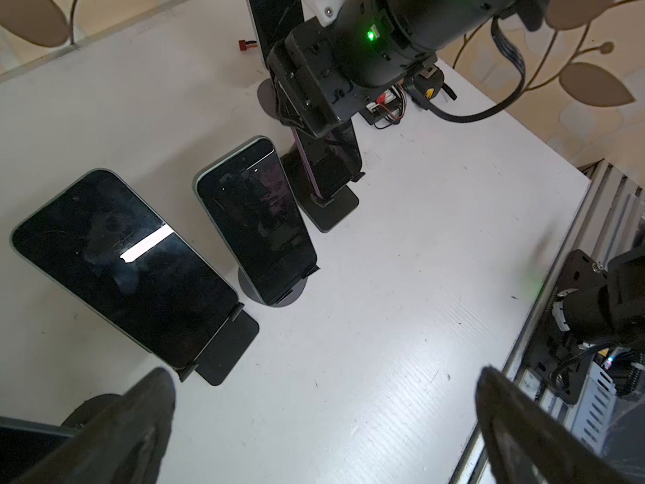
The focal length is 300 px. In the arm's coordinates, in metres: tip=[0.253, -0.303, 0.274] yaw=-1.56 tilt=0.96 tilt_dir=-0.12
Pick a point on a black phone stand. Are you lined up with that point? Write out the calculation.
Black phone stand: pixel (341, 208)
Spot straight below the gripper: (278, 384)
Error right in the image ≈ 0.069 m
Error up in the image ≈ 0.195 m
Image right, in the arm's axes = (cos(yaw), sin(yaw)) = (cos(-1.56), sin(-1.56)) = (0.011, -1.000)
Image up, in the arm's axes = (-sin(yaw), cos(yaw)) = (1.000, 0.011)
Move = error right * image right + error up * image up = 0.069 * (0.011, -1.000) + 0.195 * (1.000, 0.011) = (0.196, -0.067) m
Goal = tip + move = (0.253, -0.303) + (0.196, -0.067) = (0.449, -0.370) m
Distance to move = sqrt(0.196^2 + (-0.067)^2) = 0.207 m
Lined up (within 0.02 m)? 0.207 >= 0.02, so no
